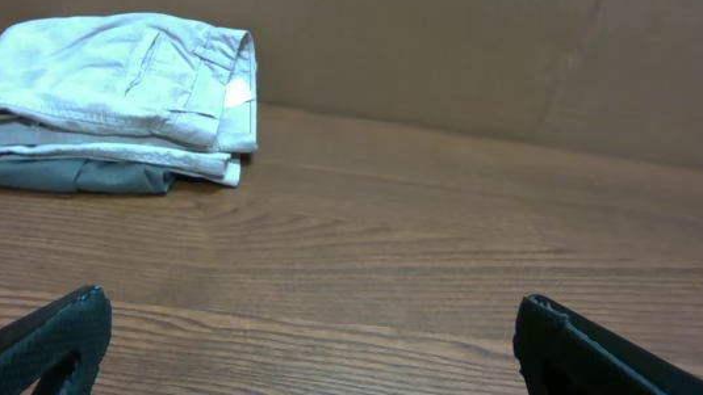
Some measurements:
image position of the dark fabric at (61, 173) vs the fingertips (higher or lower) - Higher.
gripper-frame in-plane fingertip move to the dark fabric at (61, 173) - Left: 217 mm; down: 98 mm.
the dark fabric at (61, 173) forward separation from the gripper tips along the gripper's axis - 248 mm.
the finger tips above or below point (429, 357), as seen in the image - Above.
